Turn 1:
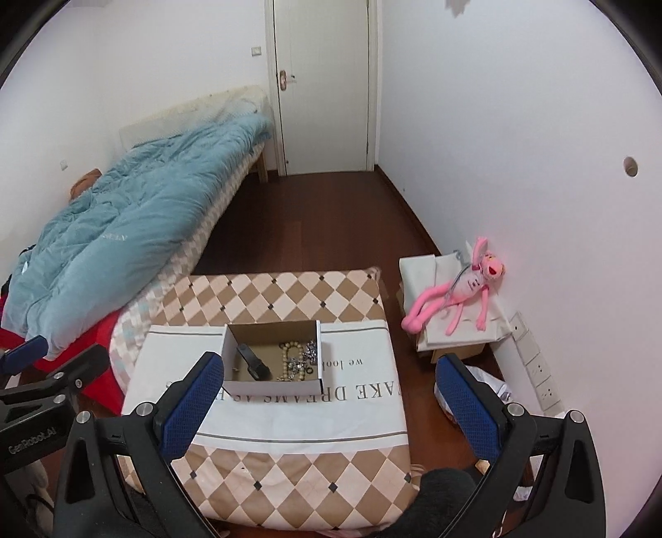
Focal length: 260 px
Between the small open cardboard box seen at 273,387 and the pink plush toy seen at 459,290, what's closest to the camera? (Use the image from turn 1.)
the small open cardboard box
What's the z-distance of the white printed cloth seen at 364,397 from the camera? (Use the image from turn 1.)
around 0.422 m
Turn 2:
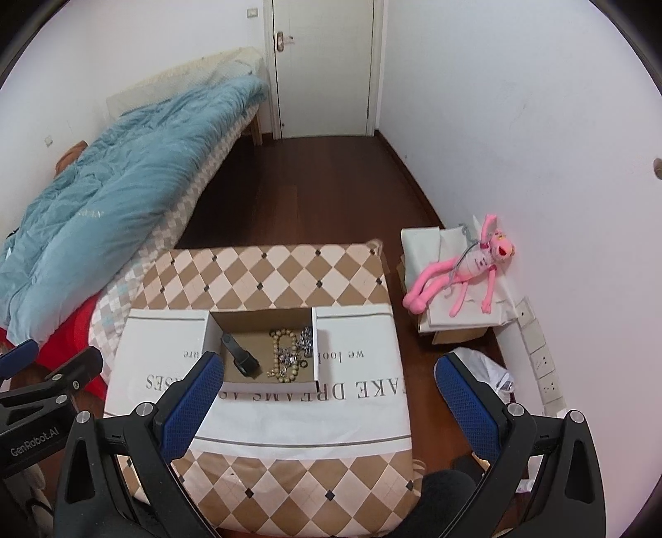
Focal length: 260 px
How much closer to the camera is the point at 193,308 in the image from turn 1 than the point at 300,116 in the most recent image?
1.335 m
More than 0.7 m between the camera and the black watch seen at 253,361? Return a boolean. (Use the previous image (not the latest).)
false
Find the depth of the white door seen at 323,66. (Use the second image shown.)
around 1.541 m
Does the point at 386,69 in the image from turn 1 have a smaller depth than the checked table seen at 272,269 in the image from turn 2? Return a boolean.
false
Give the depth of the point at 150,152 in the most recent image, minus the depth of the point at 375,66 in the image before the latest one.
-0.977 m
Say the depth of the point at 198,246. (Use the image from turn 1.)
around 0.820 m
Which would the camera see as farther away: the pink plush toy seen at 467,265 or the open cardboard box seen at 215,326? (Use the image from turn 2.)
the pink plush toy
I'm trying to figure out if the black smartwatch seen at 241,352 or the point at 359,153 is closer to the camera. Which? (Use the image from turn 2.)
the black smartwatch seen at 241,352
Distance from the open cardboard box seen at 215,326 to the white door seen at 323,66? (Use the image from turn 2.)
around 2.164 m
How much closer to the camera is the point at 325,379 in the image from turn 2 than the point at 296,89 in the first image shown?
1.327 m
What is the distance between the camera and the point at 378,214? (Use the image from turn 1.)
around 1.757 m
